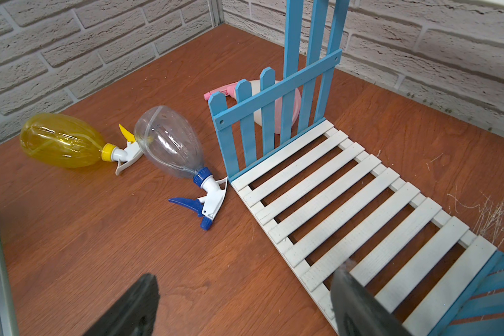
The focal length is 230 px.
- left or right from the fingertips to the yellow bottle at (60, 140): Left.
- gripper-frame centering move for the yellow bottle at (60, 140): 328 millimeters left; 64 millimeters down.
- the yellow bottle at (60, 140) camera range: 394 millimeters.
